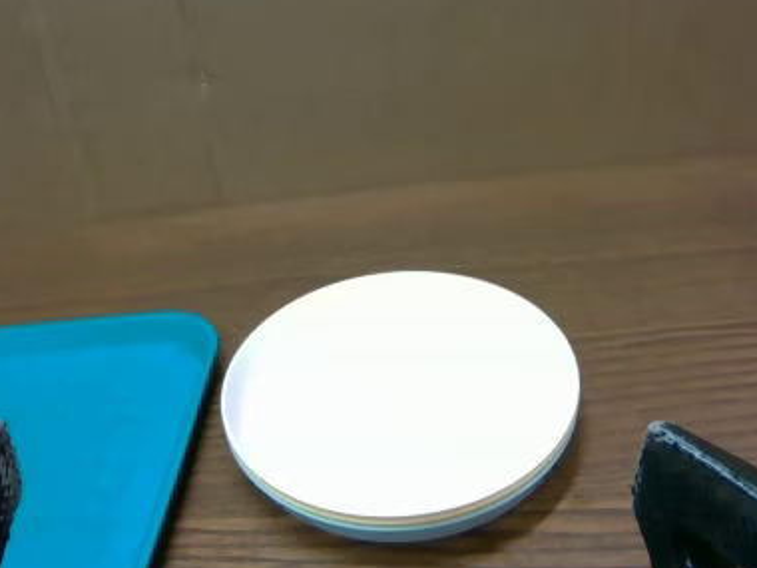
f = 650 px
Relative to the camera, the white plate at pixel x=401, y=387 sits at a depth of 36 cm.
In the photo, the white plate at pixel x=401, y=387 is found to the right of the gripper.
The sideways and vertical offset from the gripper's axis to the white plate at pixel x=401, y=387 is 4 cm right and 16 cm down.
